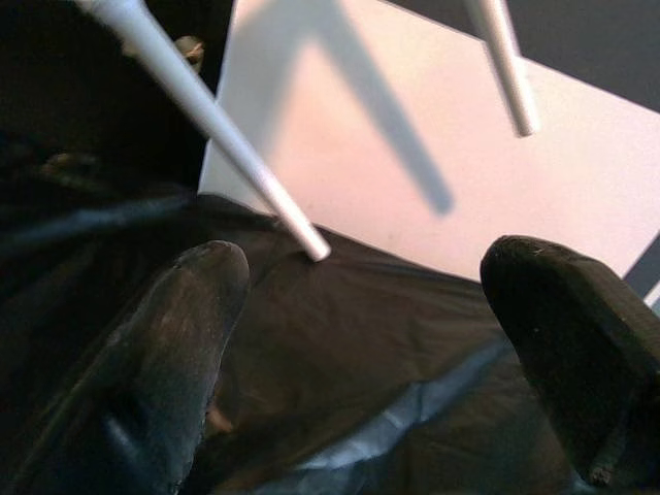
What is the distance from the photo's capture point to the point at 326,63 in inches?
25.46

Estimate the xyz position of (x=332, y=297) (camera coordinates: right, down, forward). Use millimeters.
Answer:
(-5, 68, 546)

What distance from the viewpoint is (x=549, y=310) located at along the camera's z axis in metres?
0.077

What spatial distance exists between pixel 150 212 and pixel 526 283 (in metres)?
0.577

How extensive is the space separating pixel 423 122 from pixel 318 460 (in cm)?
54.0

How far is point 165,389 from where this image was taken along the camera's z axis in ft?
0.204

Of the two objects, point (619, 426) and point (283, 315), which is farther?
point (283, 315)

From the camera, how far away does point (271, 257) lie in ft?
1.916

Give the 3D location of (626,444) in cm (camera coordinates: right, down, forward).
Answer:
(4.2, 2.9, 6.1)

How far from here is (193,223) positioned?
0.598m

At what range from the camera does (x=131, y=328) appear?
0.063 metres

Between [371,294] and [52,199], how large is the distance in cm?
43.0

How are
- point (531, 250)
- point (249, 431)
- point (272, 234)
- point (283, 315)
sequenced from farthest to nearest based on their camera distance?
point (272, 234) → point (283, 315) → point (249, 431) → point (531, 250)

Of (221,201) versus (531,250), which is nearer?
(531,250)

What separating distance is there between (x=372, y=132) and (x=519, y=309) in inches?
25.02

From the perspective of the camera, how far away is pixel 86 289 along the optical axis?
40.1cm

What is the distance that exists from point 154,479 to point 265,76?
2.186 ft

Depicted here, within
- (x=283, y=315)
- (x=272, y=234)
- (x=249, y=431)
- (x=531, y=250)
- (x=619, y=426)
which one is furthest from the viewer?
(x=272, y=234)

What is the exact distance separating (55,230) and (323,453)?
0.380m

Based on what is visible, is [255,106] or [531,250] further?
[255,106]

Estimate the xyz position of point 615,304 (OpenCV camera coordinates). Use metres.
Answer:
(0.044, 0.010, 0.067)

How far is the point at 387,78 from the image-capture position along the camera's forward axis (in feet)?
2.154

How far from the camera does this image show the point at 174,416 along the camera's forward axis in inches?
2.57
